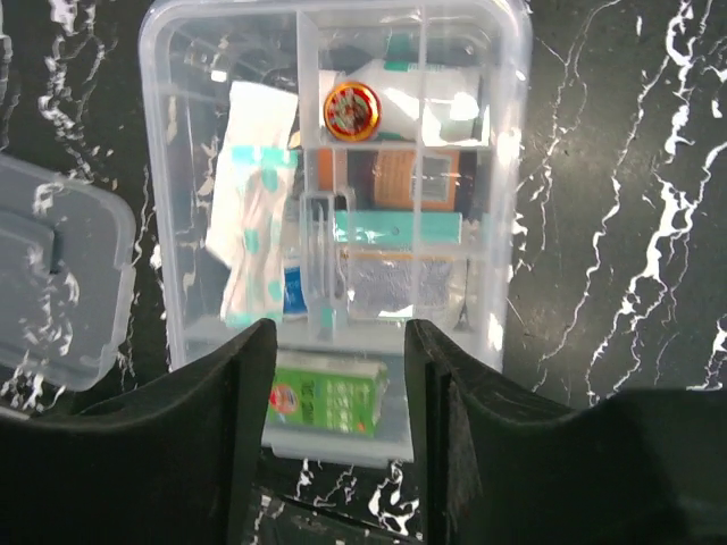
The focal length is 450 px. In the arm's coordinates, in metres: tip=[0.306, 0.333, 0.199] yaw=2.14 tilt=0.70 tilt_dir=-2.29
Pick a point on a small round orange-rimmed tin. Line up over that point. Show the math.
Small round orange-rimmed tin: at (352, 107)
Where the gripper would land: (402, 249)
Gap right in the image: about -0.011 m
Gap up in the image: about 0.079 m
Image right, in the arm's axes = (cos(yaw), sin(yaw)) = (cos(2.14), sin(2.14)) = (-0.539, 0.842)
Image up, in the arm's axes = (-sin(yaw), cos(yaw)) = (-0.842, -0.539)
Move = gap right * image right + gap up * image up = -0.011 * (-0.539, 0.842) + 0.079 * (-0.842, -0.539) = (-0.061, -0.052) m
Target = tip + move = (0.306, 0.333) + (-0.061, -0.052) = (0.245, 0.281) m
Distance to move = sqrt((-0.061)^2 + (-0.052)^2) = 0.080 m
Already lined up (within 0.02 m)? 0.080 >= 0.02, so no
